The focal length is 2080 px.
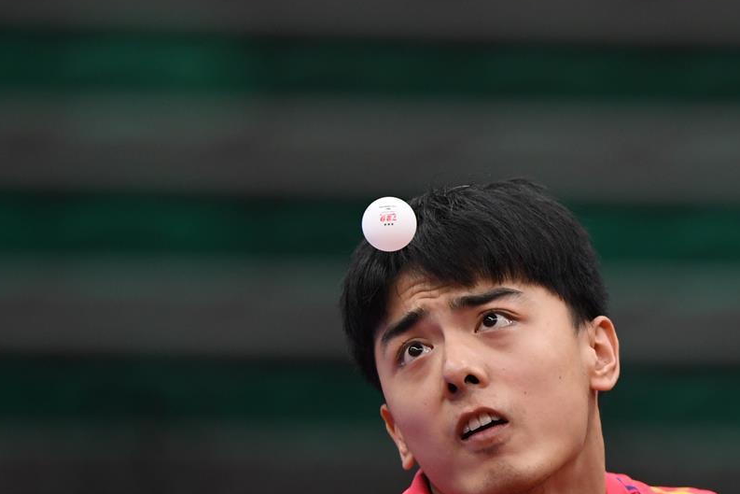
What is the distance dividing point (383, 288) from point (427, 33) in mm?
12604

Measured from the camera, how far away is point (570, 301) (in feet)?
21.9

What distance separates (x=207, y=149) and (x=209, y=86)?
2.35 feet

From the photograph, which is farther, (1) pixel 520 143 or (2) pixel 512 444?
(1) pixel 520 143

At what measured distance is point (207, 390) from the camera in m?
18.9

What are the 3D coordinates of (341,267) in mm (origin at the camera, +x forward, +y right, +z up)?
(19140, -267, -189)

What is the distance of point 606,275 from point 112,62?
4981 millimetres

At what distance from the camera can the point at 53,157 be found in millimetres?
19158

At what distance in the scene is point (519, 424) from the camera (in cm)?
599

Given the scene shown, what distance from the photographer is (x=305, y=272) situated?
19153mm

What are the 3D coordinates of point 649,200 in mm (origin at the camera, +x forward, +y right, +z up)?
(19069, 2558, 428)

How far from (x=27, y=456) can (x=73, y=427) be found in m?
0.48

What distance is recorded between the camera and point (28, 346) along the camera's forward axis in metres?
19.0

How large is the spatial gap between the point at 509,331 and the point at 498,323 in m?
0.06

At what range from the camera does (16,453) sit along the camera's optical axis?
18.7 metres

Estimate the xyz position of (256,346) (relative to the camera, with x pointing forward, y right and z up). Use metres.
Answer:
(19.03, -1.04, -0.91)

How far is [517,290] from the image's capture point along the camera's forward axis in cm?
637

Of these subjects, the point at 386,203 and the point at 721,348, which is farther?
the point at 721,348

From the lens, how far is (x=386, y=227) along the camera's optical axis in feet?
20.9

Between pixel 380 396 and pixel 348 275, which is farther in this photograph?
pixel 380 396

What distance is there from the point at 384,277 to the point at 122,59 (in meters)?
13.1
